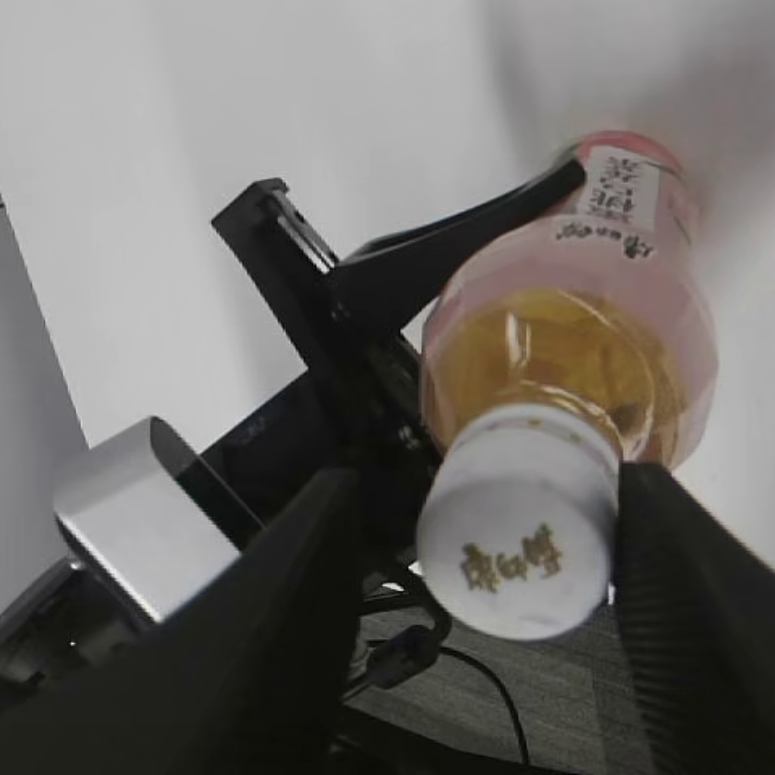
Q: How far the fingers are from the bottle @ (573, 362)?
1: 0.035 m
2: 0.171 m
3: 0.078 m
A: 1
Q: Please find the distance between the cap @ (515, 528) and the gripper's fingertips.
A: 0.011 m
